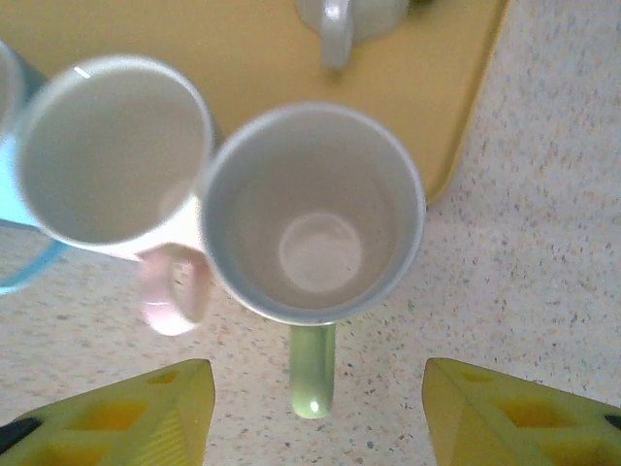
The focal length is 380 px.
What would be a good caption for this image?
A robot gripper reaching toward a cluster of mugs with colored handles.
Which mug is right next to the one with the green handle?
The mug with the pink handle is right next to it, on its left.
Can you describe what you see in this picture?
I see several mugs gathered on and around a yellowish-tan tray on a speckled surface, with two yellow gripper fingers at the bottom of the view.
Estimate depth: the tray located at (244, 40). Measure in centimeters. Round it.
27 centimetres.
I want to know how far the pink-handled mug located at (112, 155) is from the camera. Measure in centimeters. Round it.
19 centimetres.
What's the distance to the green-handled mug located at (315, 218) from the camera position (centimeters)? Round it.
24 centimetres.
